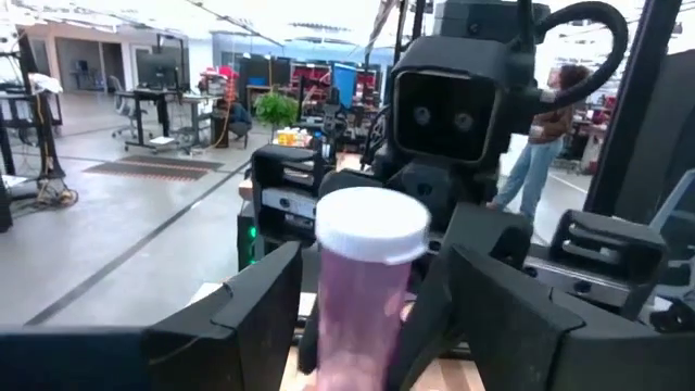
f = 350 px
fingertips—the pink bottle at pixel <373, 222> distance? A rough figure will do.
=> 2 centimetres.
